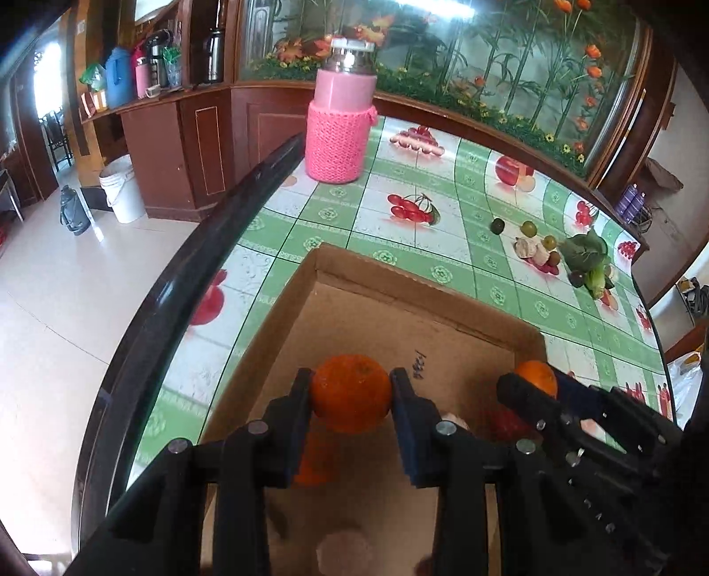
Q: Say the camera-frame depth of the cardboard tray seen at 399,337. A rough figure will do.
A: The distance from the camera to the cardboard tray seen at 399,337 is 21 cm.
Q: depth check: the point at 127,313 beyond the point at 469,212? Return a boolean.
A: true
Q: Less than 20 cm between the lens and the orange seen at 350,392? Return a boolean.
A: true
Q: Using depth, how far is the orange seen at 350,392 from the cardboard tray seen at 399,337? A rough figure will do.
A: Between the orange seen at 350,392 and the cardboard tray seen at 399,337, the distance is 11 cm.
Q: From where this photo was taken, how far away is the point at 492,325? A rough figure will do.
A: In this image, the depth of the point at 492,325 is roughly 20 cm.
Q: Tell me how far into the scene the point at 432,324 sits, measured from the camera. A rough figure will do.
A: In this image, the depth of the point at 432,324 is roughly 22 cm.
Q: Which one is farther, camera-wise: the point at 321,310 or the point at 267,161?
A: Comparing the point at 321,310 with the point at 267,161, the object at greater depth is the point at 267,161.
